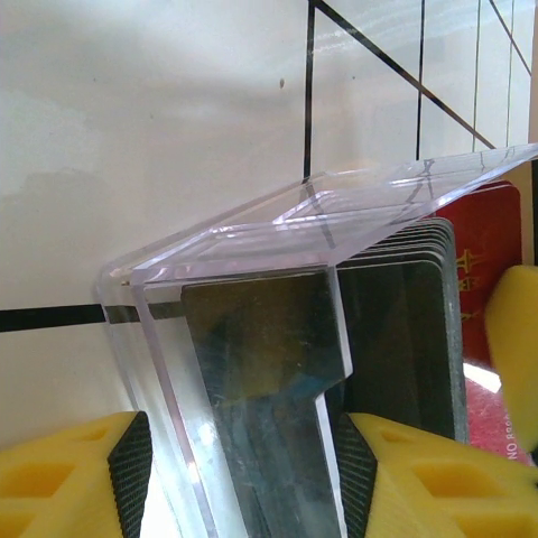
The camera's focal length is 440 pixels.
Q: Please estimate the fingertips' distance from the red credit card seen at (483, 218).
A. 778 mm B. 163 mm C. 74 mm D. 356 mm
A: C. 74 mm
